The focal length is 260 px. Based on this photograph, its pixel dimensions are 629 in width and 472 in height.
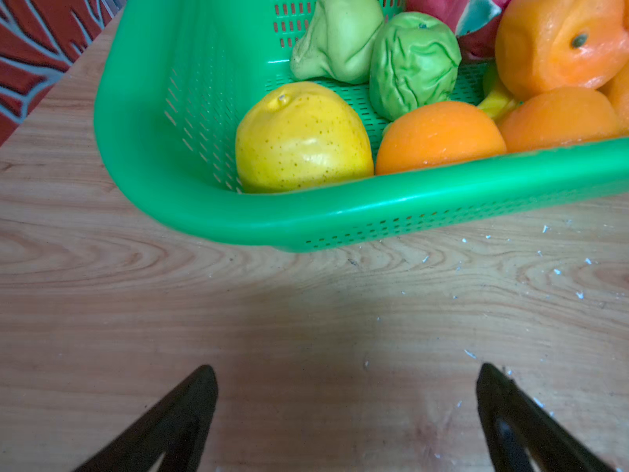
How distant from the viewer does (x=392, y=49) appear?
0.17 metres

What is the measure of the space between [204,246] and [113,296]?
5.6cm

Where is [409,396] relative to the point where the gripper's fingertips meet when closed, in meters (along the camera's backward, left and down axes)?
(-0.045, -0.041, 0.033)

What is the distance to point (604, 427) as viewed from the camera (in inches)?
4.92

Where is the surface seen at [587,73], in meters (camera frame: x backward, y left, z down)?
(-0.138, -0.165, -0.092)

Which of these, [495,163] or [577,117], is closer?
[495,163]

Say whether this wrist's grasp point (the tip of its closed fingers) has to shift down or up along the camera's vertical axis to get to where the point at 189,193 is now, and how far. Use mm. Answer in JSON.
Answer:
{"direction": "up", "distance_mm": 61}

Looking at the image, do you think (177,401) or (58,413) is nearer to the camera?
(177,401)

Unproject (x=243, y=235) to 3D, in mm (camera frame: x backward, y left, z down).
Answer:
(-82, 21, 0)

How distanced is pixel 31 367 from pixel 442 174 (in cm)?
22.3

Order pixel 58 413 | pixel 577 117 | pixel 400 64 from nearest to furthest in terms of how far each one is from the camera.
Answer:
pixel 577 117 < pixel 58 413 < pixel 400 64

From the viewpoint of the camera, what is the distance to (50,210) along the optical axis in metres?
0.21

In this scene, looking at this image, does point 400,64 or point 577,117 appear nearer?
point 577,117

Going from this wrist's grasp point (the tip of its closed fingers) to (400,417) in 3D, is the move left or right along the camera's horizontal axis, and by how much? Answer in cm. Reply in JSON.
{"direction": "right", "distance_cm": 3.5}

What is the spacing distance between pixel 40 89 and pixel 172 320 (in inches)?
12.39

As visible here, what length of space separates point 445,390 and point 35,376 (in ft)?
0.71

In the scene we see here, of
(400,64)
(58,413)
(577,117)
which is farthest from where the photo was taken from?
(400,64)

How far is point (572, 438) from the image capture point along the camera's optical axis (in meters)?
0.06

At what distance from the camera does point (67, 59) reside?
13.20 inches

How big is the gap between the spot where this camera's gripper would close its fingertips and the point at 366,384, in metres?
0.06

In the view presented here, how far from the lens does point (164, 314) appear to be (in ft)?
0.55

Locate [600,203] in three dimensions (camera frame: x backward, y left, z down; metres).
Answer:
(-0.182, -0.226, -0.024)

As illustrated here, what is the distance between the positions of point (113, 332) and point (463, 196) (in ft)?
0.63

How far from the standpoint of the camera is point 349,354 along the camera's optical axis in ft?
0.49

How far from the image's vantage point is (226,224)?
0.08 meters

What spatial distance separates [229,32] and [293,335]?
8.86 inches

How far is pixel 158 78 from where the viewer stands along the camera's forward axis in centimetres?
12.2
